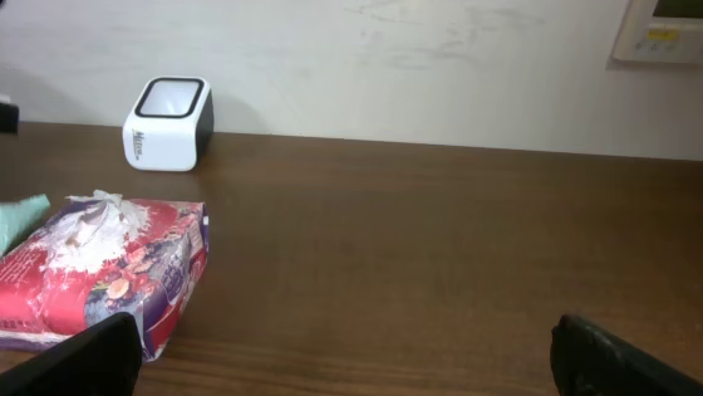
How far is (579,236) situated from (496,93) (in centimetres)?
23.9

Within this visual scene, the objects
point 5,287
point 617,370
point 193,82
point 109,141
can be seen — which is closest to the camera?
point 617,370

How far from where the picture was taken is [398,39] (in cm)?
54.6

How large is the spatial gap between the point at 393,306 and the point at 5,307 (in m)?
0.265

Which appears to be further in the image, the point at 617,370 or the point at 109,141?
the point at 109,141

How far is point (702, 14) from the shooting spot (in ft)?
1.637

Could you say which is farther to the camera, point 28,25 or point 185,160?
point 28,25

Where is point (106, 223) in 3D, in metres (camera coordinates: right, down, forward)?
(-0.180, 0.018, 0.292)

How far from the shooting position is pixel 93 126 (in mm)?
629

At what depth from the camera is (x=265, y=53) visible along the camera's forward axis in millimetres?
565

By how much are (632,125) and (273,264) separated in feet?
1.812

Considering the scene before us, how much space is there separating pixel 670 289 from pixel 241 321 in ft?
1.235

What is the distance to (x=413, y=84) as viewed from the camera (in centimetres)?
57.7

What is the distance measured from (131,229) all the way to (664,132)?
0.697 m

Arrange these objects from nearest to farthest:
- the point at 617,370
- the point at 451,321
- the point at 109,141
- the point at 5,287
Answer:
the point at 617,370 → the point at 5,287 → the point at 451,321 → the point at 109,141

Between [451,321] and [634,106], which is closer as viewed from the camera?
[451,321]

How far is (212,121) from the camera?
59.1cm

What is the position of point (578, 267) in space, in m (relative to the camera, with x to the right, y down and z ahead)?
(0.215, 0.065, 0.393)

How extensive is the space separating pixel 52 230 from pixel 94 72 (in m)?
0.403

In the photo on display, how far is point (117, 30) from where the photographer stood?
55.6 centimetres

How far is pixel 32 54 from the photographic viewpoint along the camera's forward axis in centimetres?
58.0

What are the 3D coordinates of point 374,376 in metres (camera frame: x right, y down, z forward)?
(0.016, 0.121, 0.280)

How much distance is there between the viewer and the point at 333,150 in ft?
1.943
